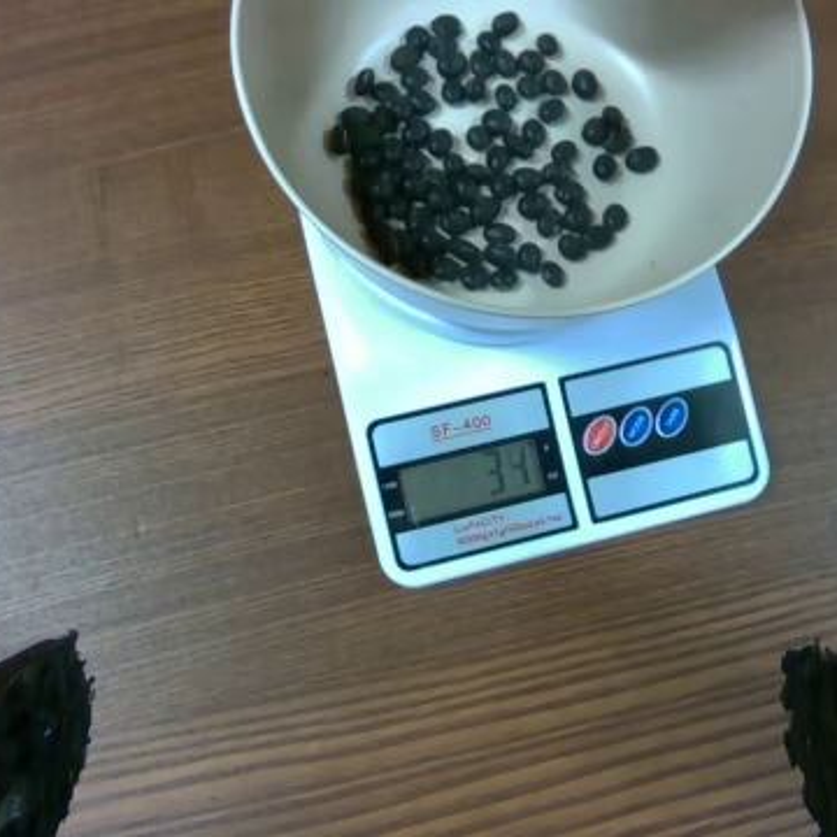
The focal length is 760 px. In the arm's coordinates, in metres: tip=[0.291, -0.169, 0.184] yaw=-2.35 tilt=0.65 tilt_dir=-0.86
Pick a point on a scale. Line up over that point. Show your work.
Scale: pixel (542, 445)
Going straight down, the gripper lands at: (421, 609)
Error right in the picture ≈ 0.043 m
Error up in the picture ≈ 0.059 m
Picture right, in the arm's axes = (cos(yaw), sin(yaw)) = (cos(-2.35), sin(-2.35)) = (-0.703, -0.711)
Picture up, in the arm's axes = (-sin(yaw), cos(yaw)) = (0.711, -0.703)
Move = error right · picture right + error up · picture up = 0.043 · (-0.703, -0.711) + 0.059 · (0.711, -0.703) = (0.012, -0.072) m
Goal = tip + move = (0.291, -0.169) + (0.012, -0.072) = (0.303, -0.241) m
Distance to move = √(0.012² + (-0.072)²) = 0.073 m
Already lined up (within 0.02 m)? 0.073 ≥ 0.02, so no
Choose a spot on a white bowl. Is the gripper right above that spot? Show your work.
White bowl: pixel (698, 61)
Going straight down, the gripper lands at: (421, 609)
Error right in the picture ≈ 0.092 m
Error up in the picture ≈ 0.188 m
Picture right, in the arm's axes = (cos(yaw), sin(yaw)) = (cos(-2.35), sin(-2.35)) = (-0.703, -0.711)
Picture up, in the arm's axes = (-sin(yaw), cos(yaw)) = (0.711, -0.703)
Move = error right · picture right + error up · picture up = 0.092 · (-0.703, -0.711) + 0.188 · (0.711, -0.703) = (0.069, -0.198) m
Goal = tip + move = (0.291, -0.169) + (0.069, -0.198) = (0.360, -0.367) m
Distance to move = √(0.069² + (-0.198)²) = 0.210 m
Lined up (within 0.02 m)? 0.210 ≥ 0.02, so no
